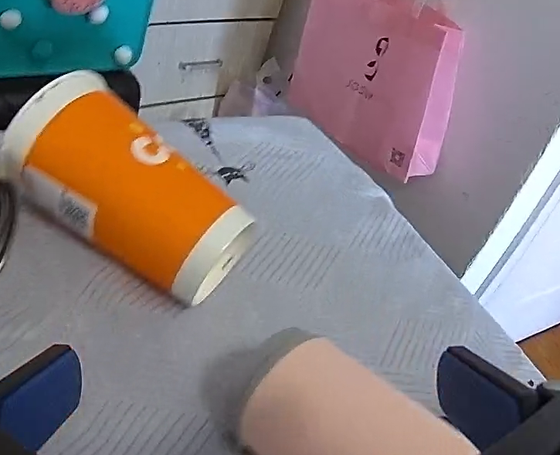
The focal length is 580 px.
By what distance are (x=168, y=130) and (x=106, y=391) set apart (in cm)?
23.4

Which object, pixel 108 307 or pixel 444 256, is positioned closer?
pixel 108 307

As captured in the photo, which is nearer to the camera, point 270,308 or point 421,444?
point 421,444

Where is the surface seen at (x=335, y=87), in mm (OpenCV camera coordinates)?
(99, -245, 991)

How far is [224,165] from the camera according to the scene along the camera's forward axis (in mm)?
431

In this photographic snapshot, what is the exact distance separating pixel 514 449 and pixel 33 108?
289 millimetres

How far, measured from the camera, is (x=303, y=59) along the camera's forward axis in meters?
1.022

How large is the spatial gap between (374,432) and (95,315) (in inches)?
6.17

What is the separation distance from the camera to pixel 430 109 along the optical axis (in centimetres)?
84.9

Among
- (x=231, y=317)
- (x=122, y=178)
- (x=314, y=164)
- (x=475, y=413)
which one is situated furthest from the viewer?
(x=314, y=164)

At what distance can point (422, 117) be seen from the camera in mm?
849

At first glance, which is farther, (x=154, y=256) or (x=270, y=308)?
(x=270, y=308)

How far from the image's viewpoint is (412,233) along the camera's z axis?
17.48 inches

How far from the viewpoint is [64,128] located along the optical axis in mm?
290

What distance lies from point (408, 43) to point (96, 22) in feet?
1.530

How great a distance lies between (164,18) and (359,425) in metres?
0.951

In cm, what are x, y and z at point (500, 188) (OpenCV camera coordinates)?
(34.2, -6.0, 85.0)

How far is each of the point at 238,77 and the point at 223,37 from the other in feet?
0.384

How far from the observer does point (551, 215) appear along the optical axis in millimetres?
940

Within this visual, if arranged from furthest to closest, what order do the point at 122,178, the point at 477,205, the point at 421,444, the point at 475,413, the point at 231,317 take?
the point at 477,205 > the point at 231,317 > the point at 122,178 > the point at 421,444 > the point at 475,413

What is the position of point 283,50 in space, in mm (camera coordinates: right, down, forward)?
(10, -376, 1190)

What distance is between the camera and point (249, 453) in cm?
26.1

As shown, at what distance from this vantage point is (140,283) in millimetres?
319
